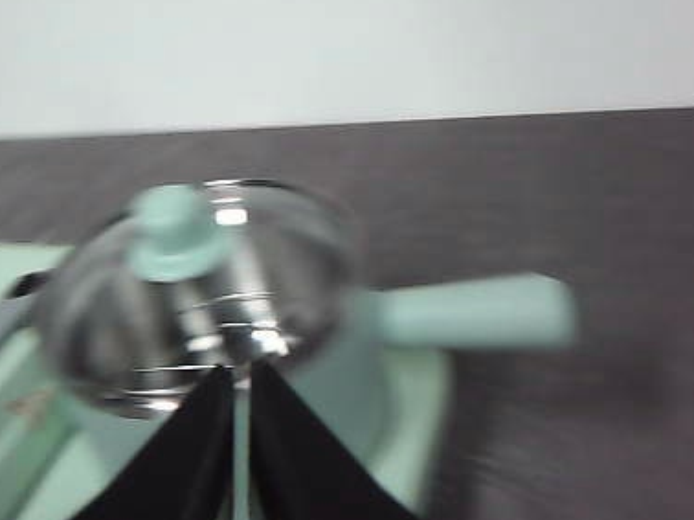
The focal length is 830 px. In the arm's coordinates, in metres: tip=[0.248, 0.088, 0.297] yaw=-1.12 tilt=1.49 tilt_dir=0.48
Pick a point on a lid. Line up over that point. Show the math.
Lid: pixel (195, 287)
Where the gripper would land: below the picture
Offset right in the picture ≈ -0.052 m
Offset up in the picture ≈ 0.215 m
Picture right, in the arm's axes = (cos(yaw), sin(yaw)) = (cos(-1.12), sin(-1.12)) = (0.436, -0.900)
Picture up, in the arm's axes = (-sin(yaw), cos(yaw)) = (0.900, 0.436)
Move = offset right * picture right + offset up * picture up = -0.052 * (0.436, -0.900) + 0.215 * (0.900, 0.436) = (0.171, 0.141) m
Target = tip + move = (0.248, 0.088) + (0.171, 0.141) = (0.419, 0.229) m
Length of the move = sqrt(0.171^2 + 0.141^2) = 0.222 m
Lined up already (within 0.02 m)? 0.222 >= 0.02, so no
